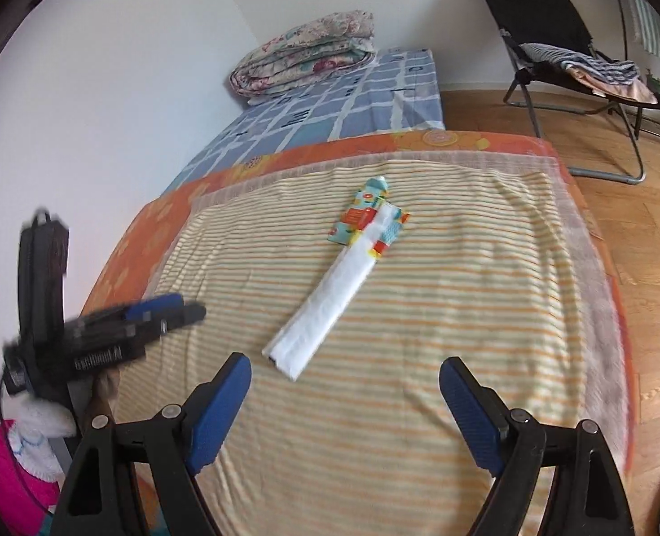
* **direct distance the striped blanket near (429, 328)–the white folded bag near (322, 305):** 9.9cm.
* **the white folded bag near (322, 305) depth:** 25.3cm.
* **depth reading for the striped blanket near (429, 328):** 21.6cm.
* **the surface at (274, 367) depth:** 24.3cm.
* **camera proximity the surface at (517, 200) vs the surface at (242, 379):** The surface at (242, 379).
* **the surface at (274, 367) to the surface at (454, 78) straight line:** 174.6cm.
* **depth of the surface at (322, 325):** 24.5cm.
